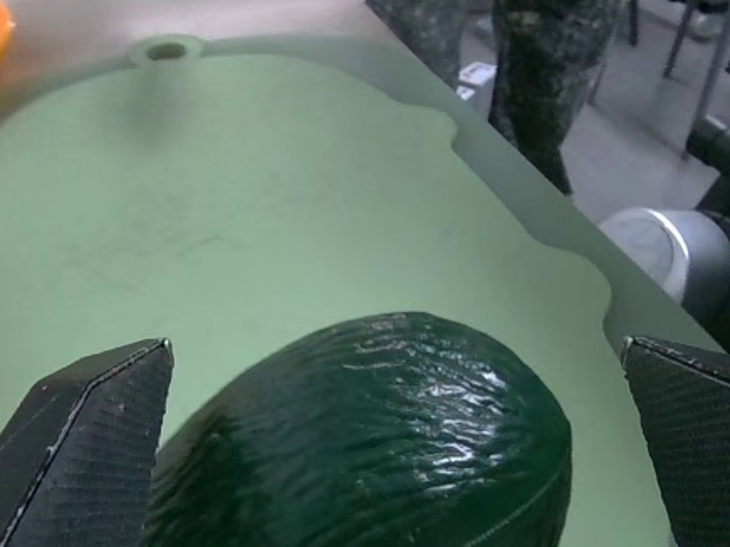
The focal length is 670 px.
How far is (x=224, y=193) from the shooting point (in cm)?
22.4

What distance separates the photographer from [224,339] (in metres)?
0.173

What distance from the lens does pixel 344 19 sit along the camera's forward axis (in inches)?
13.79

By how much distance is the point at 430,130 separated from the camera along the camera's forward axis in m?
0.255

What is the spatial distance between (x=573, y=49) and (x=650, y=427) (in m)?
0.883

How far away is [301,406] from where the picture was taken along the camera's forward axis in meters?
0.096

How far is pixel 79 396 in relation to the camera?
74 mm

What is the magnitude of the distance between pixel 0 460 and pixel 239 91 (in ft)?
0.779

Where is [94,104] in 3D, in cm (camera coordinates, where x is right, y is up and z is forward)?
(-11.2, 7.0, 27.1)

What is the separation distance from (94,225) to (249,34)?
16.1cm

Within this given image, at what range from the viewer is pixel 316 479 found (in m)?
0.088

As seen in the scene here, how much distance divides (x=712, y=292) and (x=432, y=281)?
9.08 inches

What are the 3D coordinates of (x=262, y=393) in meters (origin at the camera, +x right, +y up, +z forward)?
(-0.016, -0.019, 0.100)

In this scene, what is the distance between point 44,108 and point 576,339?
227mm

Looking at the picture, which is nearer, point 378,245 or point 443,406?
point 443,406

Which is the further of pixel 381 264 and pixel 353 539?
pixel 381 264

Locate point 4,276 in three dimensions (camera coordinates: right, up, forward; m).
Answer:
(-0.107, -0.001, 0.191)

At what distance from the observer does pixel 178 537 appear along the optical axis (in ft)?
0.290

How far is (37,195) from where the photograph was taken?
0.222m

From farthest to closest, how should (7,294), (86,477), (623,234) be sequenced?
(623,234) → (7,294) → (86,477)

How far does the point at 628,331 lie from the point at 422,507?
111 millimetres

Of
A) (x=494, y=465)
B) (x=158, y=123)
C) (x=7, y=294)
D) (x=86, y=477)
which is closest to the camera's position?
(x=86, y=477)

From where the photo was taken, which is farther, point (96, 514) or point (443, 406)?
point (443, 406)
